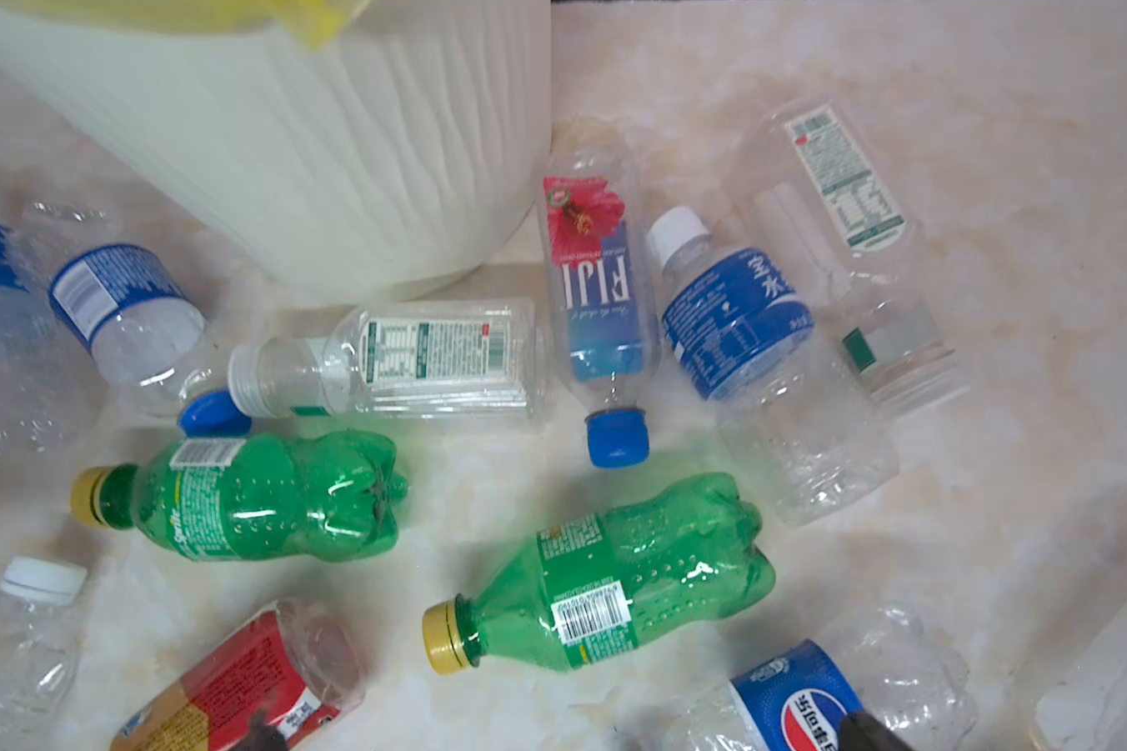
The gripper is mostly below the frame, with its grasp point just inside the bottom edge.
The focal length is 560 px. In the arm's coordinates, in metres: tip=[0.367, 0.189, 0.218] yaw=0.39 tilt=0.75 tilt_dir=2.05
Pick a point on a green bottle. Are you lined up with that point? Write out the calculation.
Green bottle: at (642, 568)
Where the gripper would land if lowered straight down: (586, 658)
Gap right in the image ≈ 0.025 m
Gap up in the image ≈ 0.034 m
Image right, in the arm's axes = (cos(yaw), sin(yaw)) = (cos(0.39), sin(0.39)) = (0.925, 0.380)
Image up, in the arm's axes = (-sin(yaw), cos(yaw)) = (-0.380, 0.925)
Move = gap right × image right + gap up × image up = 0.025 × (0.925, 0.380) + 0.034 × (-0.380, 0.925) = (0.010, 0.041) m
Goal = tip + move = (0.367, 0.189) + (0.010, 0.041) = (0.377, 0.230) m
Length of the move = √(0.010² + 0.041²) = 0.042 m
Lined up (within 0.02 m)? 0.042 ≥ 0.02, so no
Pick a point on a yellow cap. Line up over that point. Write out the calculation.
Yellow cap: at (442, 638)
Where the gripper would land if lowered straight down: (586, 658)
Gap right in the image ≈ -0.065 m
Gap up in the image ≈ 0.007 m
Image right, in the arm's axes = (cos(yaw), sin(yaw)) = (cos(0.39), sin(0.39)) = (0.925, 0.380)
Image up, in the arm's axes = (-sin(yaw), cos(yaw)) = (-0.380, 0.925)
Move = gap right × image right + gap up × image up = -0.065 × (0.925, 0.380) + 0.007 × (-0.380, 0.925) = (-0.063, -0.018) m
Goal = tip + move = (0.367, 0.189) + (-0.063, -0.018) = (0.304, 0.171) m
Length of the move = √((-0.063)² + (-0.018)²) = 0.066 m
Lined up already (within 0.02 m)? 0.066 ≥ 0.02, so no
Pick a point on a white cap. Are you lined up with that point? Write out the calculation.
White cap: at (36, 579)
Where the gripper would land if lowered straight down: (586, 658)
Gap right in the image ≈ -0.280 m
Gap up in the image ≈ 0.034 m
Image right, in the arm's axes = (cos(yaw), sin(yaw)) = (cos(0.39), sin(0.39)) = (0.925, 0.380)
Image up, in the arm's axes = (-sin(yaw), cos(yaw)) = (-0.380, 0.925)
Move = gap right × image right + gap up × image up = -0.280 × (0.925, 0.380) + 0.034 × (-0.380, 0.925) = (-0.272, -0.075) m
Goal = tip + move = (0.367, 0.189) + (-0.272, -0.075) = (0.095, 0.114) m
Length of the move = √((-0.272)² + (-0.075)²) = 0.282 m
Lined up (within 0.02 m)? 0.282 ≥ 0.02, so no
